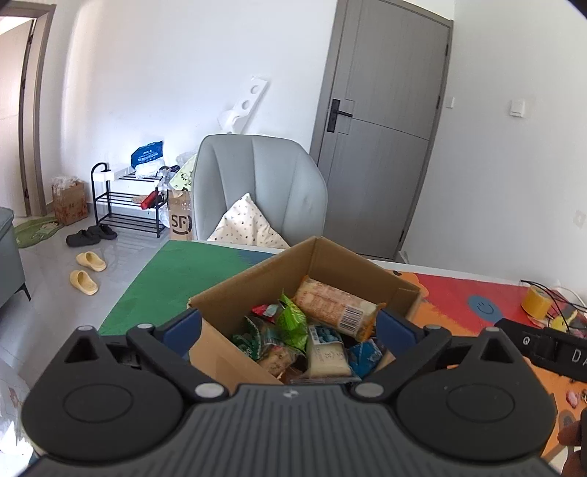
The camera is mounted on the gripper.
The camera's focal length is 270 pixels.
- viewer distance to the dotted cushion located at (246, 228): 0.78m
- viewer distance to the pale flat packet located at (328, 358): 0.23m
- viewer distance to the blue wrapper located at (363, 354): 0.23m
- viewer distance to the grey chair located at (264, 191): 0.86m
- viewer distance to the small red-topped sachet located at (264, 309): 0.28m
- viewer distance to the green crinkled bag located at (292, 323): 0.23m
